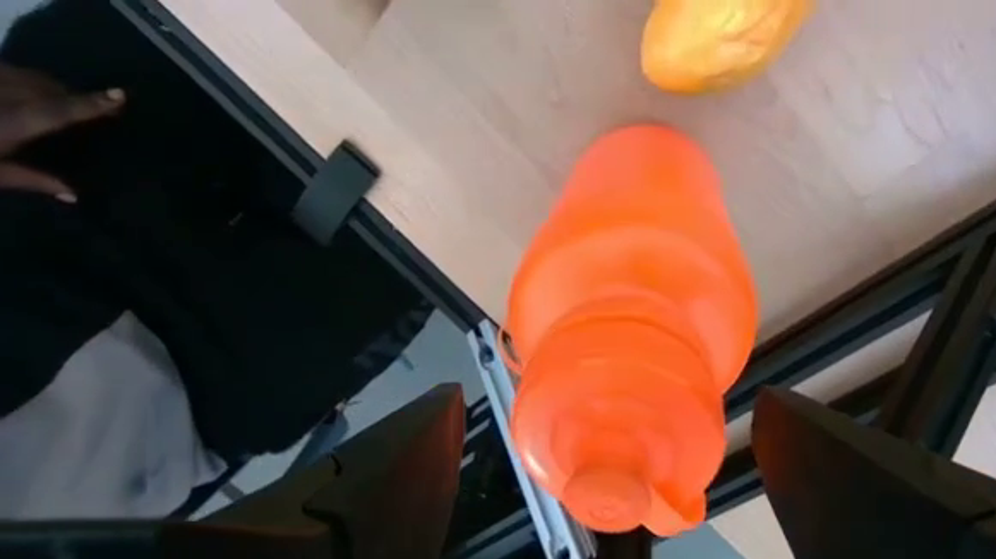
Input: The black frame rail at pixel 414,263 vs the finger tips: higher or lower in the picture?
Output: Higher
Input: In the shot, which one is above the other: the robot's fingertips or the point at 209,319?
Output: The point at 209,319
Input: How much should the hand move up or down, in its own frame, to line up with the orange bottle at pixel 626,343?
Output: 0.9 centimeters up
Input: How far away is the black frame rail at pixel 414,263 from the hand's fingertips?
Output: Around 22.2 centimeters
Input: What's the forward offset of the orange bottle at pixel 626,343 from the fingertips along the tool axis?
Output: Around 0.9 centimeters
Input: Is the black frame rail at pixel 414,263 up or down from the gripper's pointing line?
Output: Down
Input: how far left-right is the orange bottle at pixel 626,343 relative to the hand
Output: 0.5 centimeters to the right
